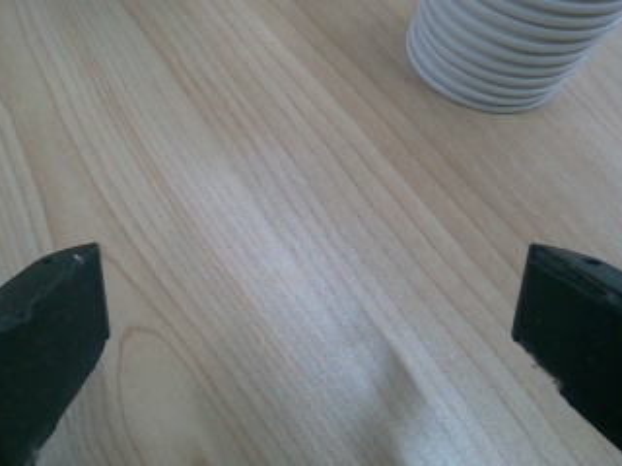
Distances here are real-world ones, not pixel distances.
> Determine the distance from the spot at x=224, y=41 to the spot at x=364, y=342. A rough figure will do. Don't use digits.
fourteen centimetres
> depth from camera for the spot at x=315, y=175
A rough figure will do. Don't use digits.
sixteen centimetres
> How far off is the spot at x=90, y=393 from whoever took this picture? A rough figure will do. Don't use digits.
eleven centimetres
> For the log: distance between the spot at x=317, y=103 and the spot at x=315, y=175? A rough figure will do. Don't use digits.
four centimetres
